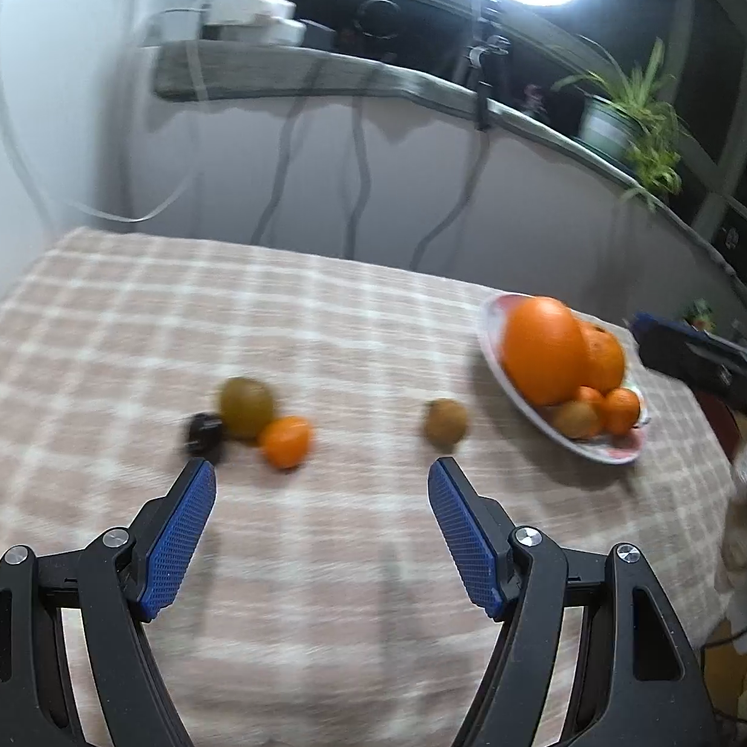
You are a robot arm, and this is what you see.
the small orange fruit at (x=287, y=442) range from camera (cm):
17.9
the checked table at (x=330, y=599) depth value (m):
0.140
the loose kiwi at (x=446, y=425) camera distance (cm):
20.1
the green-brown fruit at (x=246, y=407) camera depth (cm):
18.3
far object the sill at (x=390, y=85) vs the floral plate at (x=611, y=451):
sill
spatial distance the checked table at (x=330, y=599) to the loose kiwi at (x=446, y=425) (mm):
114
